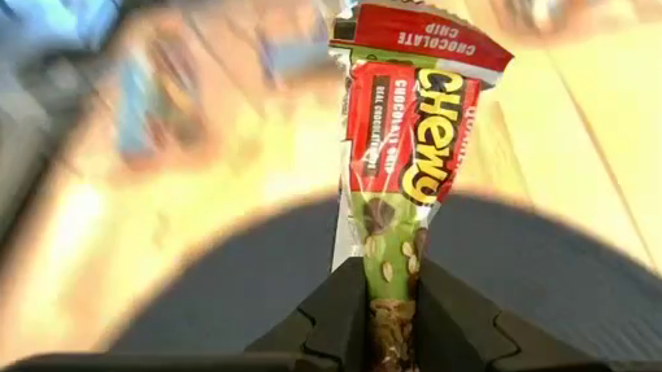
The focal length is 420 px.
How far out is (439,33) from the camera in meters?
0.09

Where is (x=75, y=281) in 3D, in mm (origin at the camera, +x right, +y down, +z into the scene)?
(-186, 70, 311)

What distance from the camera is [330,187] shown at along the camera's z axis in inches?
11.42

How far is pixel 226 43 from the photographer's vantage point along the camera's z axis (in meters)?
0.45

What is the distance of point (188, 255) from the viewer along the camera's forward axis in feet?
0.96

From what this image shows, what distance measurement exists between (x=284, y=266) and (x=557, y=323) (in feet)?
0.50

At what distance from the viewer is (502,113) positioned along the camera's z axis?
0.28m

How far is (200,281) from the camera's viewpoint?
10.70 inches

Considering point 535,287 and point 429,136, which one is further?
point 535,287

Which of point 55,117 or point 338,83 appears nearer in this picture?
point 338,83

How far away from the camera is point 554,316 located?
0.633ft

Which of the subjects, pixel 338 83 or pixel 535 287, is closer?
pixel 535 287

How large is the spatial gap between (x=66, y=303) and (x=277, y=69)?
9.95 inches

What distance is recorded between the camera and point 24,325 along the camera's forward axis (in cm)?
30.0

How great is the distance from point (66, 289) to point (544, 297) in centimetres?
31.6

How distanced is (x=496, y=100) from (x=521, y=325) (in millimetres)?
256

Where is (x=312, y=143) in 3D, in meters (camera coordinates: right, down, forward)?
(-0.014, -0.032, 0.322)
